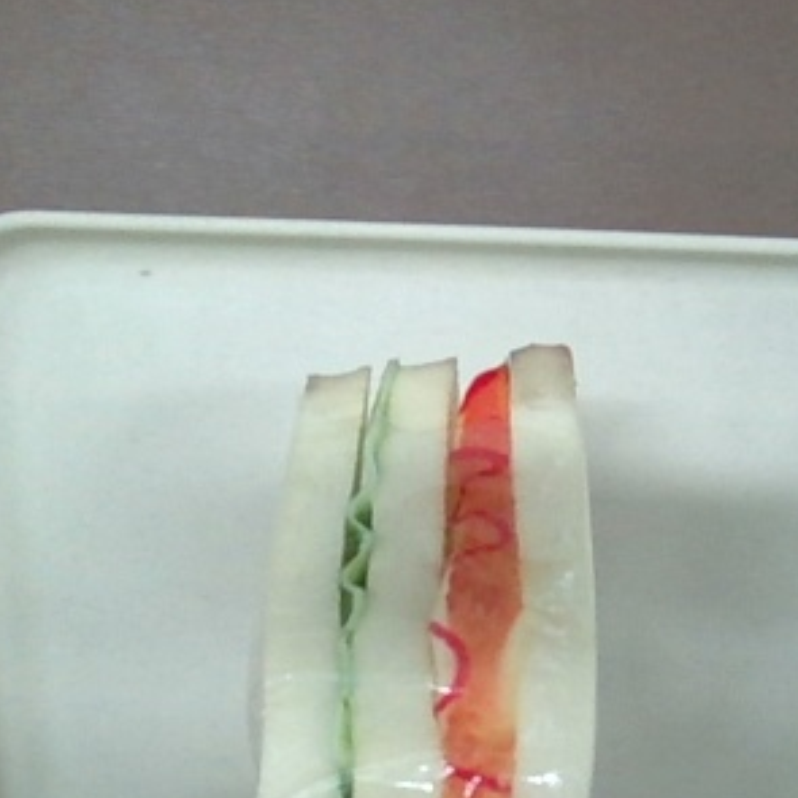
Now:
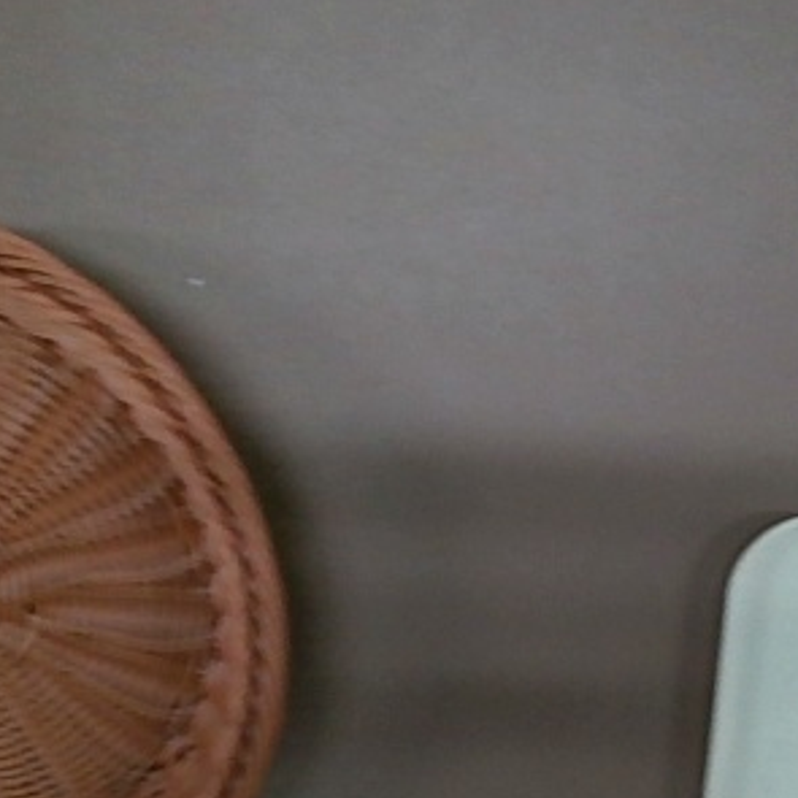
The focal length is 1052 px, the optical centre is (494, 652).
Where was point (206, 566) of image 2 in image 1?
out of view
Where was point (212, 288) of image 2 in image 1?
out of view
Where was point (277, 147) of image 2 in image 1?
out of view
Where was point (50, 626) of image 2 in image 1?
out of view
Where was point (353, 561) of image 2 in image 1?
out of view
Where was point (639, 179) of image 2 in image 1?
out of view
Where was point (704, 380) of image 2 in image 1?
out of view
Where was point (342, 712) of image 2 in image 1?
out of view
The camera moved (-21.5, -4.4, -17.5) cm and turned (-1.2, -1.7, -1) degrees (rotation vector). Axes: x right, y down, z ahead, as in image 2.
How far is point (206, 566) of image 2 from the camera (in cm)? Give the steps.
In image 1: out of view, so can't triangulate
Depth ≈ 40.3 cm
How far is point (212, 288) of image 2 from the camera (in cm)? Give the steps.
In image 1: out of view, so can't triangulate
Depth ≈ 38.6 cm
